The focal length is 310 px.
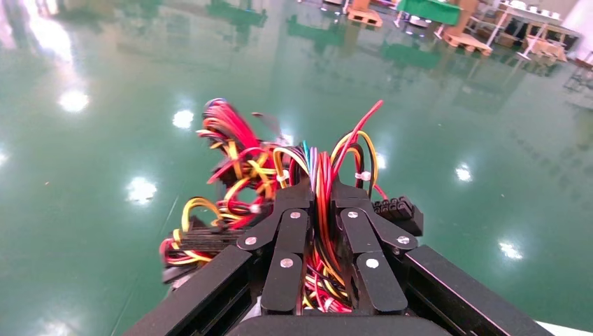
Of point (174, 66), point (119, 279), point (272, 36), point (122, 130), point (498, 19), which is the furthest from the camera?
point (498, 19)

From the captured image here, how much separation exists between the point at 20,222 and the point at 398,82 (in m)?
3.141

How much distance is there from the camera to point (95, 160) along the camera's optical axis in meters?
1.595

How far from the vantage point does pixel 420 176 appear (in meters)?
2.054

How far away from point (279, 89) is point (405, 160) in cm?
116.5

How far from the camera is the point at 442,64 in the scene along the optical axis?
3818 millimetres

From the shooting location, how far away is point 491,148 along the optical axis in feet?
8.267

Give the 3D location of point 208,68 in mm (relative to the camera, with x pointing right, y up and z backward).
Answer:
(-759, 872, -2571)

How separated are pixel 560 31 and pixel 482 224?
5.235 meters

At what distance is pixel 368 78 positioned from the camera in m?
3.109

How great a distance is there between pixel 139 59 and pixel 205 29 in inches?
39.13

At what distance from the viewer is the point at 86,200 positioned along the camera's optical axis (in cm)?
140.7

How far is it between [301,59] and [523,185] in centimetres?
221.3

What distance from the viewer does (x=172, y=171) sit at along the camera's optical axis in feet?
5.383

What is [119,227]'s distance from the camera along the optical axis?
4.405 feet

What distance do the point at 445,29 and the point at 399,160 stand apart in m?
3.555

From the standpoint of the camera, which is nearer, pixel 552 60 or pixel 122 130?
pixel 122 130

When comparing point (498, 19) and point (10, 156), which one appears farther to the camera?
point (498, 19)

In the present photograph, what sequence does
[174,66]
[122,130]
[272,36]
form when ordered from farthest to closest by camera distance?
1. [272,36]
2. [174,66]
3. [122,130]

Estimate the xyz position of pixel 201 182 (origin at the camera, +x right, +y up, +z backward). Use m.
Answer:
(-0.516, -0.058, -1.627)

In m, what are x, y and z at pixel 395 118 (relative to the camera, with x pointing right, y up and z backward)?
(0.825, 0.449, -2.593)

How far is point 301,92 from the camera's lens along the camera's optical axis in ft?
8.550

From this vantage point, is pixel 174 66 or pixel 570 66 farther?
pixel 570 66
